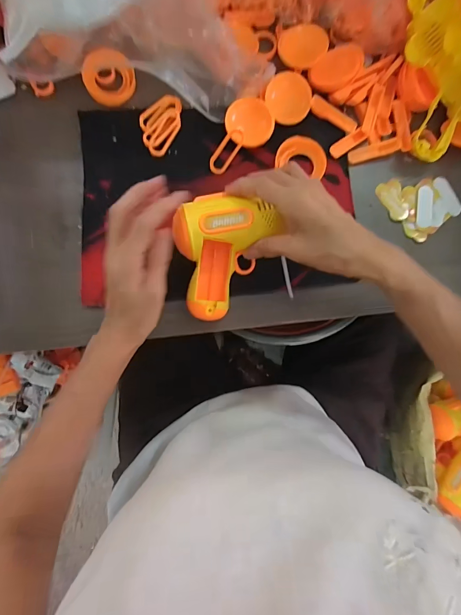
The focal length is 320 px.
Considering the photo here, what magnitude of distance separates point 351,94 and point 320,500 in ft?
1.41

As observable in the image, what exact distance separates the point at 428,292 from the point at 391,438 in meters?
0.43

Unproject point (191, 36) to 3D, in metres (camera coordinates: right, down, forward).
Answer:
(-0.044, -0.303, 0.359)

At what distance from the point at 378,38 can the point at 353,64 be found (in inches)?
1.90

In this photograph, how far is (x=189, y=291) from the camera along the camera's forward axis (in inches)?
12.92

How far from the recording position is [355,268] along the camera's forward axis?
10.72 inches

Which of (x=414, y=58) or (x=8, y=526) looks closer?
(x=8, y=526)

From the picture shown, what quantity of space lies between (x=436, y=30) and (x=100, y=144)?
404 millimetres

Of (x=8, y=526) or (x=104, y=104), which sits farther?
(x=104, y=104)

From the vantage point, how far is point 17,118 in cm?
37.7

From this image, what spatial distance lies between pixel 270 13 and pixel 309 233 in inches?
12.51

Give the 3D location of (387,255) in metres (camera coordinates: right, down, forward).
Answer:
(0.129, -0.043, 0.265)

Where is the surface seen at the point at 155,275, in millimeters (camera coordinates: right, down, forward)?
(-66, -29, 286)

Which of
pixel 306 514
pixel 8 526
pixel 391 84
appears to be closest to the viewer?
pixel 306 514

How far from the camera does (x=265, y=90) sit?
37.7cm

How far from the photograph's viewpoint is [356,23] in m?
0.38

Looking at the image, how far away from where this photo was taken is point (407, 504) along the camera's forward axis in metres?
0.21

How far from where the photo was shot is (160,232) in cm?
27.9

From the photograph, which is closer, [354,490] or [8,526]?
[354,490]

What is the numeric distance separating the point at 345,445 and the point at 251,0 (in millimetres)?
542

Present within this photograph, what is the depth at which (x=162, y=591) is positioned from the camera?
160 mm

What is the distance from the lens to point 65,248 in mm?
360

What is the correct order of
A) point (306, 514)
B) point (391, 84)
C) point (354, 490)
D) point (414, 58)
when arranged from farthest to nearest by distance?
point (391, 84)
point (414, 58)
point (354, 490)
point (306, 514)
